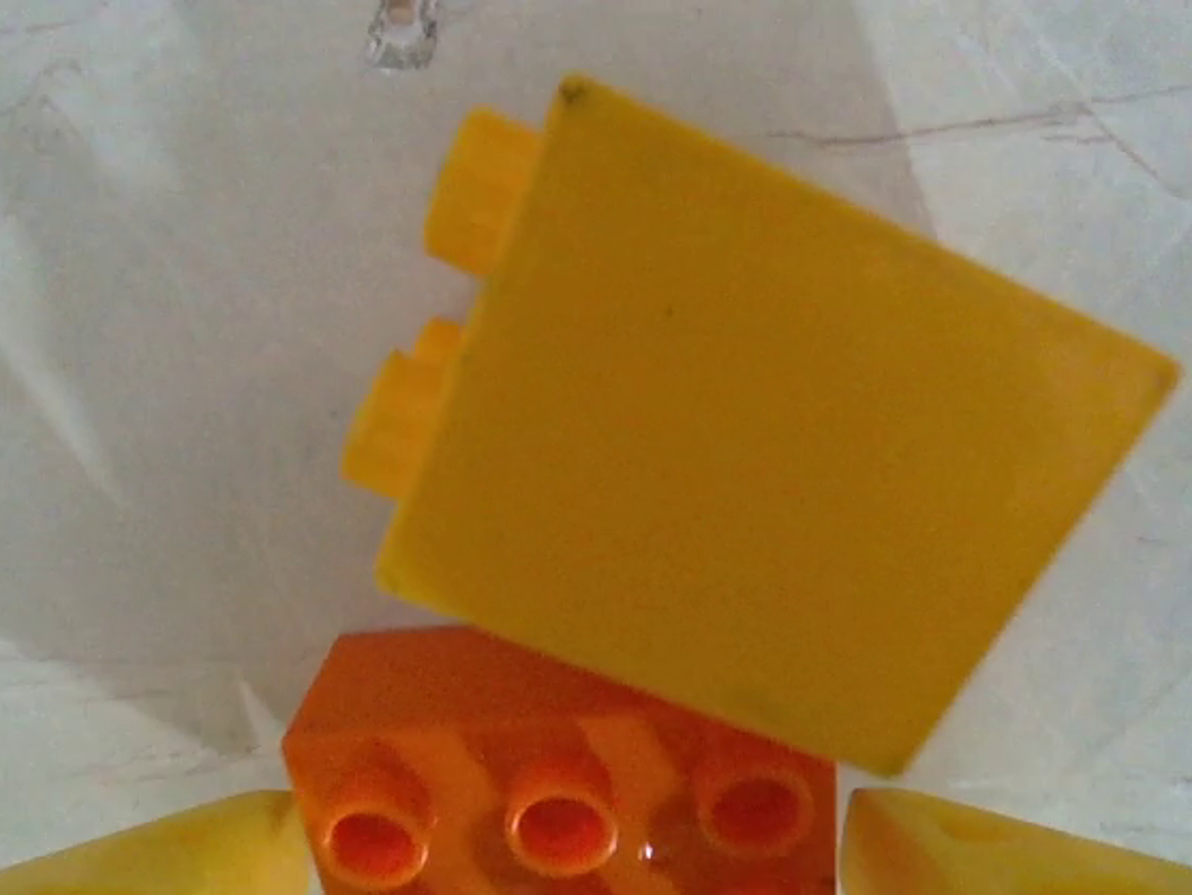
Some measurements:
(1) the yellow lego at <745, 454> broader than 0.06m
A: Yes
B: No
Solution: B
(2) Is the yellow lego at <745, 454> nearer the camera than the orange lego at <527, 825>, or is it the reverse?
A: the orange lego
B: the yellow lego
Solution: B
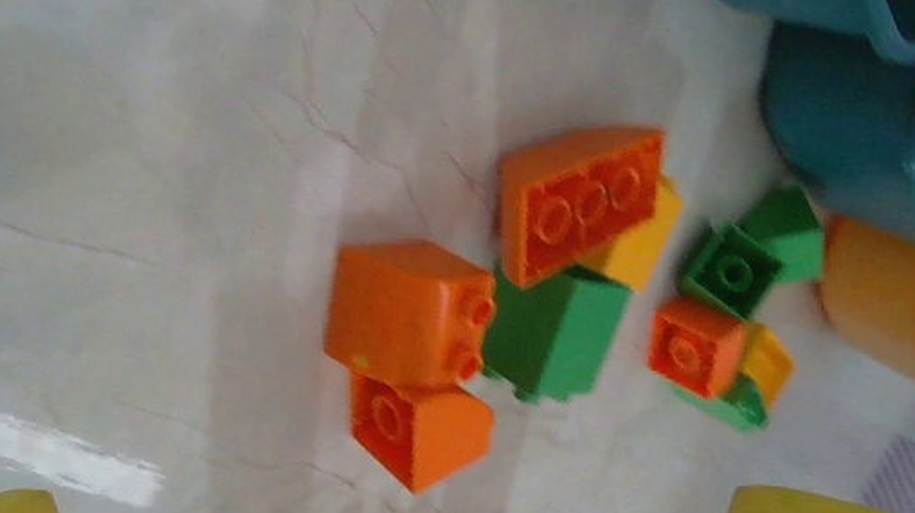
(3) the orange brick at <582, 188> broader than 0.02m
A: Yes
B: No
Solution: A
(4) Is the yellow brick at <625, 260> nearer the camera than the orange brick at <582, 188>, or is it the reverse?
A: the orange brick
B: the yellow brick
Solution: A
